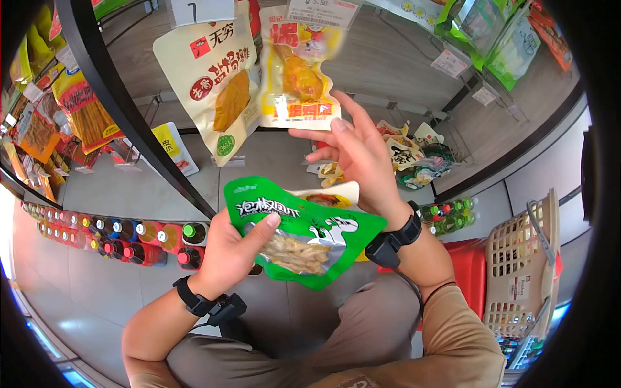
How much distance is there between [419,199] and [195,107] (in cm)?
86.6

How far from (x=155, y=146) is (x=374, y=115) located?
0.554 meters

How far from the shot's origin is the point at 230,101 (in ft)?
0.756

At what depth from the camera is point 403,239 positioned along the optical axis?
0.246 meters

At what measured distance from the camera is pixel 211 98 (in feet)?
0.672

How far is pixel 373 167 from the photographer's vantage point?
0.695 feet

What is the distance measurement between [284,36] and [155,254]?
0.669 meters

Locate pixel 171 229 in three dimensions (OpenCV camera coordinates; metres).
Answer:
(-0.375, 0.164, 0.506)

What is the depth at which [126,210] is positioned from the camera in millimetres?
496

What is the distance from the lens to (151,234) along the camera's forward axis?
481mm

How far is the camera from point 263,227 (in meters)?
0.232

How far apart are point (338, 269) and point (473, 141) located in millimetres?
723

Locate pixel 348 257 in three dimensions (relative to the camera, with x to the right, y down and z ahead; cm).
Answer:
(7.8, 11.4, 25.6)

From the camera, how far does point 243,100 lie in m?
0.261

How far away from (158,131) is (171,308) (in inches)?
15.53

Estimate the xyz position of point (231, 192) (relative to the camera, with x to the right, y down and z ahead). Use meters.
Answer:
(-0.067, 0.017, 0.205)

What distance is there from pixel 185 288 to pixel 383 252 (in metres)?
0.276

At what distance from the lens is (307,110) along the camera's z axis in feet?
0.877
